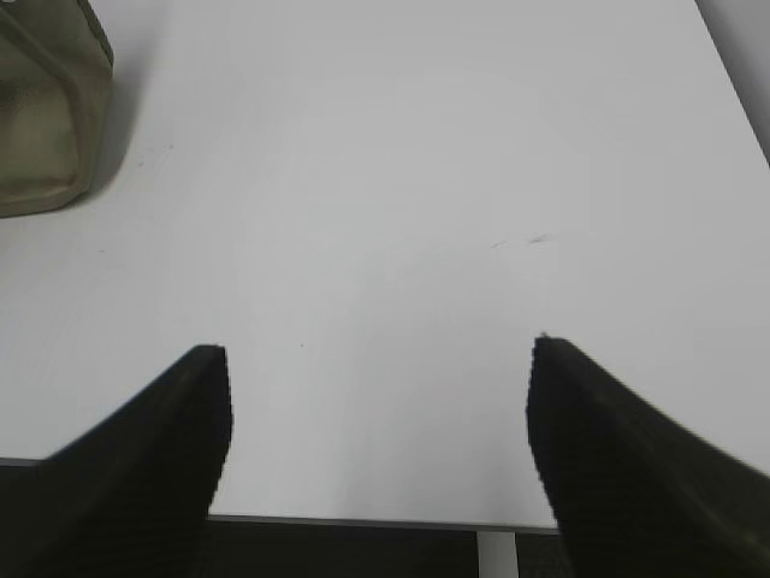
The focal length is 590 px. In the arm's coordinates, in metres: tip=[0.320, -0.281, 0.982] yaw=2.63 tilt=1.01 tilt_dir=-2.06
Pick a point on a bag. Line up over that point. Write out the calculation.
Bag: pixel (42, 108)
Spot straight below the gripper: (388, 541)
Error right in the image ≈ -0.205 m
Error up in the image ≈ 0.239 m
Image right, in the arm's axes = (cos(yaw), sin(yaw)) = (cos(2.63), sin(2.63)) = (-0.872, 0.490)
Image up, in the arm's axes = (-sin(yaw), cos(yaw)) = (-0.490, -0.872)
Move = error right × image right + error up × image up = -0.205 × (-0.872, 0.490) + 0.239 × (-0.490, -0.872) = (0.062, -0.309) m
Goal = tip + move = (0.320, -0.281) + (0.062, -0.309) = (0.382, -0.590) m
Length of the move = √(0.062² + (-0.309)²) = 0.315 m
Lined up before the move (within 0.02 m)? 0.315 ≥ 0.02, so no
